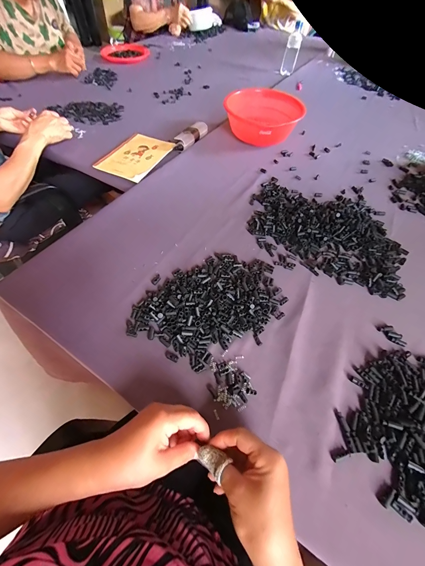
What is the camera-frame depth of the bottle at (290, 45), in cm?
112.3
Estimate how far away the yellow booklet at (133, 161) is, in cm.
69.8
